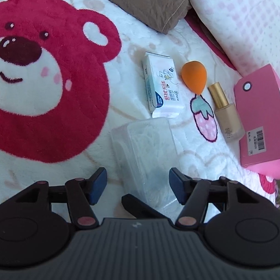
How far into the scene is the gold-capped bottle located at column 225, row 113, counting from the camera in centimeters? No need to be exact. 27 centimeters.
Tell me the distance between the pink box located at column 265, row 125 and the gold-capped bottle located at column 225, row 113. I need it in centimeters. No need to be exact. 9 centimeters.
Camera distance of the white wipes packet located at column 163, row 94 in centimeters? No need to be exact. 20 centimeters.
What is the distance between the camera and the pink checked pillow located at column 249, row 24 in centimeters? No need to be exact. 25 centimeters.
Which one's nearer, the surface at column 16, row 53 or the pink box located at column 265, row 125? The surface at column 16, row 53.
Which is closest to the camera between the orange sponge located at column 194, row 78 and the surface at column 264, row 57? The orange sponge located at column 194, row 78.
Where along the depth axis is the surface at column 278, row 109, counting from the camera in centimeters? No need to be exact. 23 centimeters.
